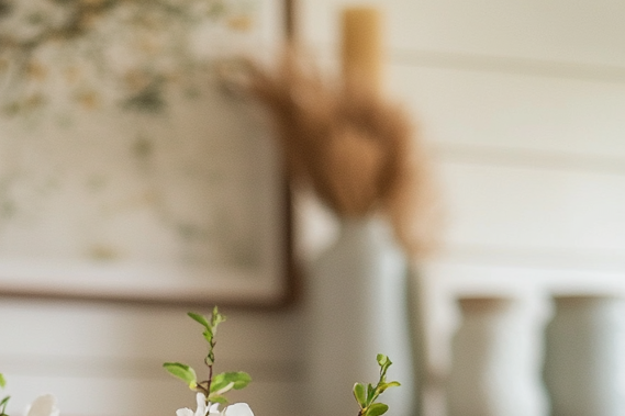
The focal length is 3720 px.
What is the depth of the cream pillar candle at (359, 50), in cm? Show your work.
Endpoints: (361, 5), (362, 89)
Actual size: about 7.7 cm
Apparent size = sqrt((362 - 361)^2 + (89 - 5)^2) = 84 px
Distance = focal length * actual size / apparent size = 3720 * 7.7 / 84 = 341.0 cm
